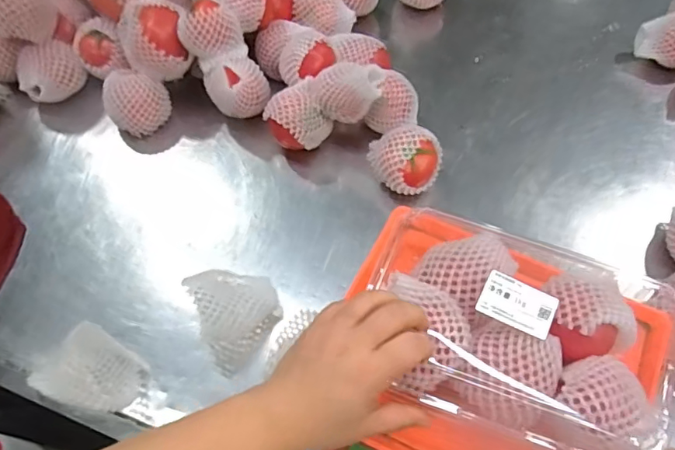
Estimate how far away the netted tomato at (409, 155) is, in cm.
68.0
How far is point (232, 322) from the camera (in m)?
0.550
